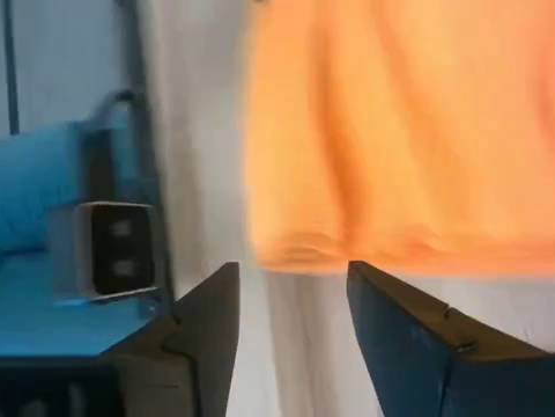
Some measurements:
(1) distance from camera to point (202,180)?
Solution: The photo places point (202,180) at a depth of 17.7 cm.
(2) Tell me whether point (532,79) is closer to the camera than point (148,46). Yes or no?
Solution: yes
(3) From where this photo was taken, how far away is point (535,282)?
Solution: The estimated depth of point (535,282) from the camera is 12.5 cm.
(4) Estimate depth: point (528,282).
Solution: The camera sees point (528,282) at a depth of 12.6 cm.
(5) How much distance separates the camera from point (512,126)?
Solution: In camera coordinates, point (512,126) has a depth of 12.9 cm.
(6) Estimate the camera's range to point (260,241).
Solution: The camera sees point (260,241) at a depth of 14.8 cm.
